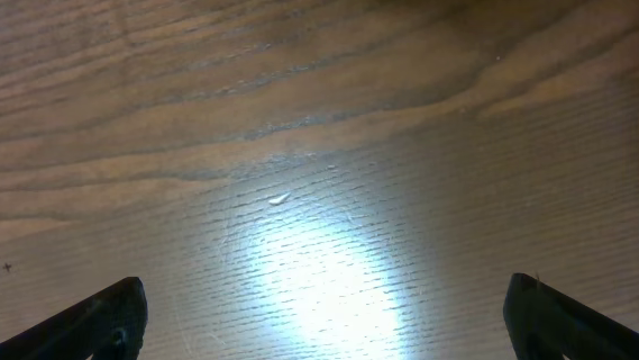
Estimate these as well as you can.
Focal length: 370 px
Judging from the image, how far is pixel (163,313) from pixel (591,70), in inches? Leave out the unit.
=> 11.4
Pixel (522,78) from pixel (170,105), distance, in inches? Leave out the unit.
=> 7.5
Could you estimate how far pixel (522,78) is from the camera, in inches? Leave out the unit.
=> 7.4
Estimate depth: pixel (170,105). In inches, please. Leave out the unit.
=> 7.9
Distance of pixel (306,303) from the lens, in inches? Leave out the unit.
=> 9.2
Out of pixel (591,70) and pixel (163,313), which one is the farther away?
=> pixel (163,313)
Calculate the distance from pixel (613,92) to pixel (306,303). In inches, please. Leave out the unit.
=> 8.3
